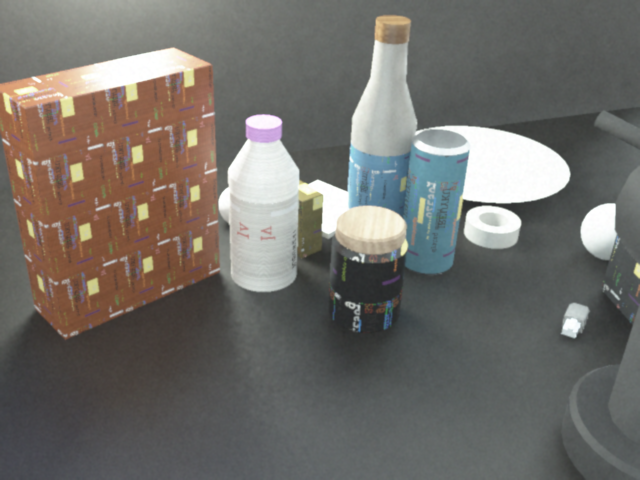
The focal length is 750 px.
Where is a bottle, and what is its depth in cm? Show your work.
Location: (263, 209)
Edges: (263, 115), (263, 291)
Size in pixels = 291 - 115 = 176 px
Actual size ≈ 16.2 cm
Distance from the camera = focal length * actual size / size in pixels = 750 * 16.2 / 176 = 69.0 cm
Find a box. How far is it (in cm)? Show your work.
Location: (113, 183)
Edges: (99, 64), (146, 303)
Size in pixels = sqrt((146 - 99)^2 + (303 - 64)^2) = 244 px
Actual size ≈ 20.9 cm
Distance from the camera = focal length * actual size / size in pixels = 750 * 20.9 / 244 = 64.2 cm
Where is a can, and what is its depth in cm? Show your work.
Location: (434, 199)
Edges: (421, 274), (443, 129)
Size in pixels = sqrt((443 - 421)^2 + (274 - 129)^2) = 147 px
Actual size ≈ 14.0 cm
Distance from the camera = focal length * actual size / size in pixels = 750 * 14.0 / 147 = 71.4 cm
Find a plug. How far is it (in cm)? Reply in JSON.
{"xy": [574, 319], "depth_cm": 65.8}
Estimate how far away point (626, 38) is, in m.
1.11
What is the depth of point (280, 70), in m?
0.93
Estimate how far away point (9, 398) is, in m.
0.57
